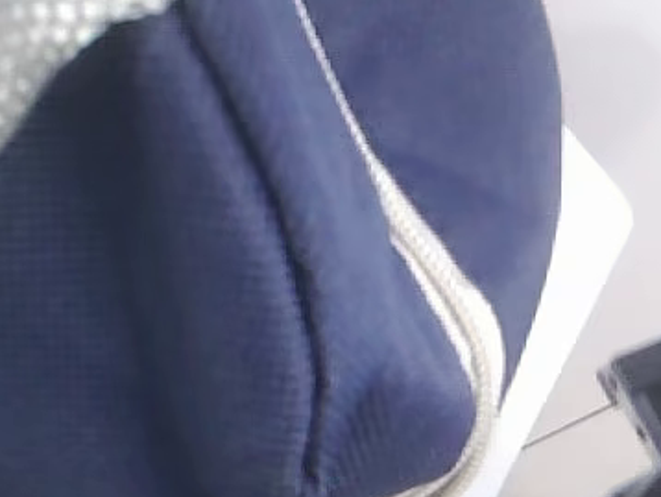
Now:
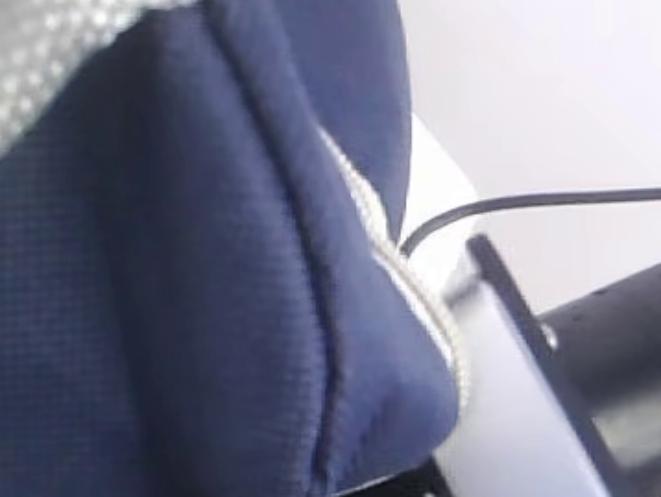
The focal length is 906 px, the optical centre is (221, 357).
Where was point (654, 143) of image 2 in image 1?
out of view
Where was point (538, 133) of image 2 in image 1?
out of view
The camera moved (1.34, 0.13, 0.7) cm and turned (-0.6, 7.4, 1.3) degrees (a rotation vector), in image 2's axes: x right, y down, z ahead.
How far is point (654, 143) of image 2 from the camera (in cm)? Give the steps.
Same point in image 1: out of view, so can't triangulate
Estimated depth ≈ 82.6 cm
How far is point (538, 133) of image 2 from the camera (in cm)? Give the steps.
Same point in image 1: out of view, so can't triangulate
Estimated depth ≈ 86.6 cm
